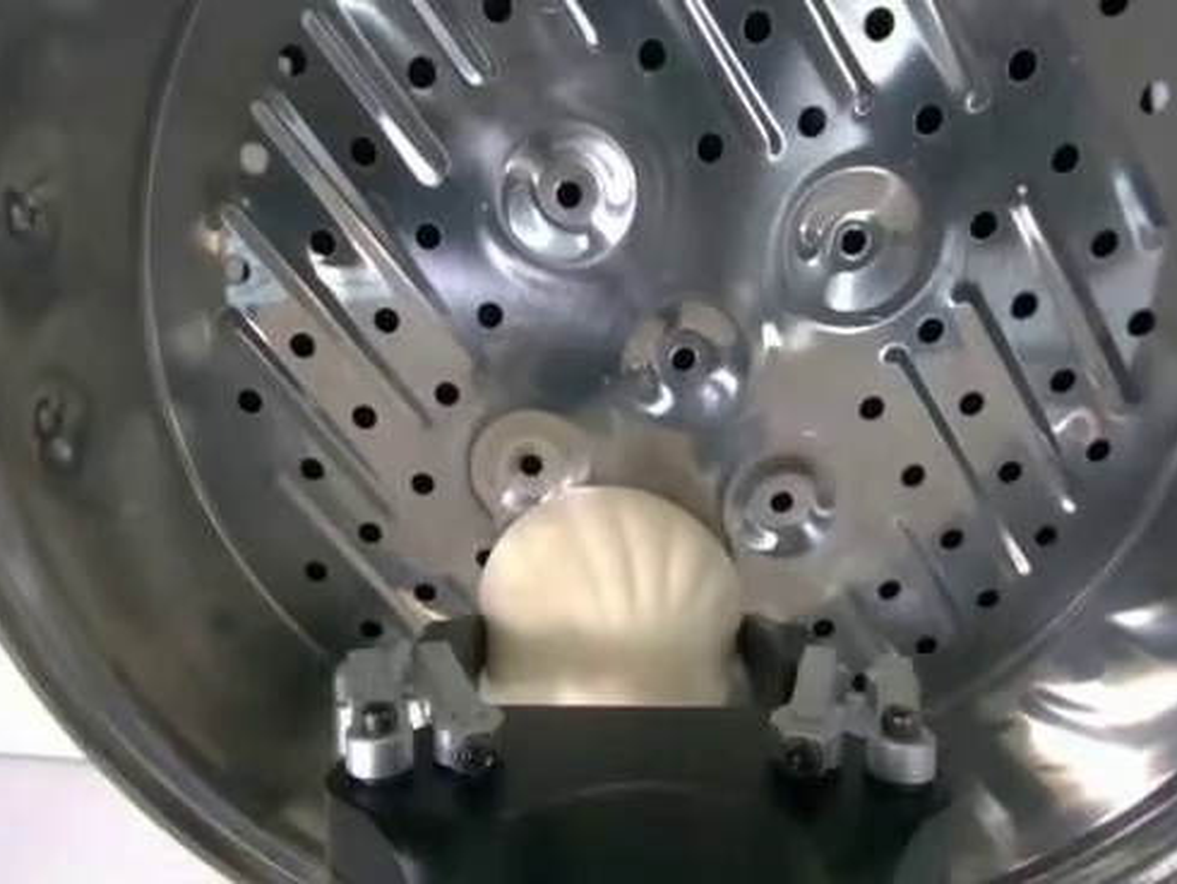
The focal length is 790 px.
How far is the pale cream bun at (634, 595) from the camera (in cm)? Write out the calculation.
Physical span: about 7.6 cm
Opposite edges: (479, 595), (741, 595)
Span in pixels = 741 - 479 = 262 px
Distance from the camera = focal length * physical span / span in pixels = 790 * 7.6 / 262 = 22.9 cm
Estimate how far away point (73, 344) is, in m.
0.17
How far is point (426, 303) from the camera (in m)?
0.20
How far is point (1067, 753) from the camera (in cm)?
20.4
